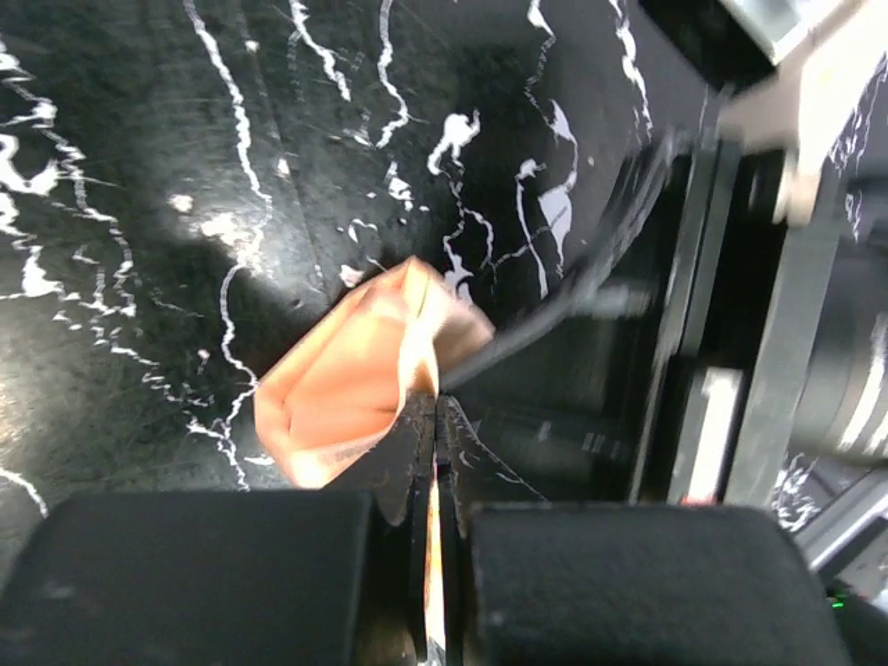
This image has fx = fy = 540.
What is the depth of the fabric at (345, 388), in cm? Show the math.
Actual span: about 7.0 cm
Edges: (273, 457), (450, 289)
Span in pixels = sqrt((450 - 273)^2 + (457 - 289)^2) = 244 px
Distance from the camera = focal length * actual span / span in pixels = 540 * 7.0 / 244 = 15.5 cm
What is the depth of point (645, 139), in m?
0.206
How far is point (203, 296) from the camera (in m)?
0.143
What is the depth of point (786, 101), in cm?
11.7
